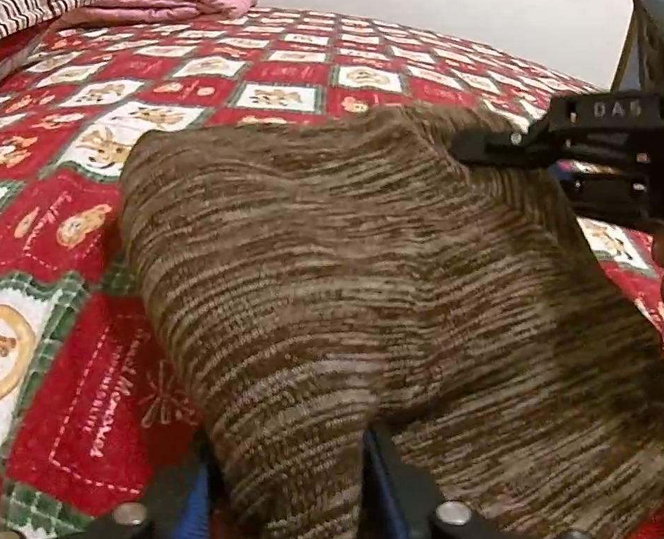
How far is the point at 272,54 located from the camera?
54.6cm

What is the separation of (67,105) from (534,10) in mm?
2277

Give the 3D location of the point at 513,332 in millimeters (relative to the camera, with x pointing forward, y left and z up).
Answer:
(144, -66, -21)

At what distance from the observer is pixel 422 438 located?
122 mm

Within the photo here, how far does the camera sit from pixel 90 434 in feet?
0.374

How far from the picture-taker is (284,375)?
0.101 m

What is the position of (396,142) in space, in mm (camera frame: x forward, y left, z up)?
(204, -32, 63)

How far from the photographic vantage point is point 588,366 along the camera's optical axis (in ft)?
0.467

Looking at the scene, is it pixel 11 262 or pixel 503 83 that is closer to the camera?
pixel 11 262

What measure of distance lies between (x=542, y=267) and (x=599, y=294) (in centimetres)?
3.0

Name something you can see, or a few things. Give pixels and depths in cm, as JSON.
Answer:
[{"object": "brown knitted garment", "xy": [355, 282], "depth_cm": 13.5}]

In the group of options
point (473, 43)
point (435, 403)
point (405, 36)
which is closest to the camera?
point (435, 403)

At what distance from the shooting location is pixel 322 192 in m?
0.176

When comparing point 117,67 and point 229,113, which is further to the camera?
point 117,67

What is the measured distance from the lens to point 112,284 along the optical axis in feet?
0.542

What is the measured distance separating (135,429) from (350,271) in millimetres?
86

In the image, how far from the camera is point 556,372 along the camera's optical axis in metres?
0.140

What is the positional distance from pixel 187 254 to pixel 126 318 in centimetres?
4.8
